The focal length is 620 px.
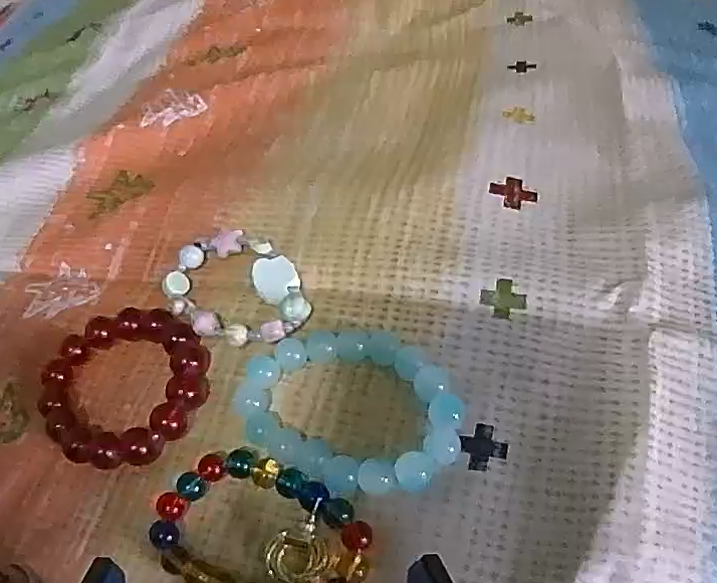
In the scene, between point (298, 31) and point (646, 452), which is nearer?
point (646, 452)

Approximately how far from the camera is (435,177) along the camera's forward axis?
0.27 m

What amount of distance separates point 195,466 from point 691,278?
195mm

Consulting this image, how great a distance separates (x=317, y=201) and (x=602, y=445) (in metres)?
0.15

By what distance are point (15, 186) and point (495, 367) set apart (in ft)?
0.93

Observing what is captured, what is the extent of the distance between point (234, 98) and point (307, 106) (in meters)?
0.05

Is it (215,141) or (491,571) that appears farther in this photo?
(215,141)

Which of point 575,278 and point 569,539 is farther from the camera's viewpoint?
point 575,278

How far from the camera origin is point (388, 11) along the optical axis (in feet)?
1.27

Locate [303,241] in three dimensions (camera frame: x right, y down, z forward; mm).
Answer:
(-22, -20, 250)

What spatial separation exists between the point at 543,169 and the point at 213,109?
0.595 feet

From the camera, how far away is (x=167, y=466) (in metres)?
0.20

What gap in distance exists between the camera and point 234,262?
250 mm

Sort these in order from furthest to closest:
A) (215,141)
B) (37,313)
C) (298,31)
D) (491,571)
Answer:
(298,31) > (215,141) > (37,313) > (491,571)

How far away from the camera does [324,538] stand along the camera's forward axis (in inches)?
6.78

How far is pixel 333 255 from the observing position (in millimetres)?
243

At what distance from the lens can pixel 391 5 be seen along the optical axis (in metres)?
0.39

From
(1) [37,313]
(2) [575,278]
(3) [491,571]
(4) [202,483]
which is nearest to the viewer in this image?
(3) [491,571]

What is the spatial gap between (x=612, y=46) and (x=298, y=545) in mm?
327

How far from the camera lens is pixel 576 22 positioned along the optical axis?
1.162 feet

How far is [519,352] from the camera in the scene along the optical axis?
204mm

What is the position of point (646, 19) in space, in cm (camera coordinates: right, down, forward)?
(19.8, -19.4, 36.3)

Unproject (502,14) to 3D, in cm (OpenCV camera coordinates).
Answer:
(9.6, -18.3, 36.7)
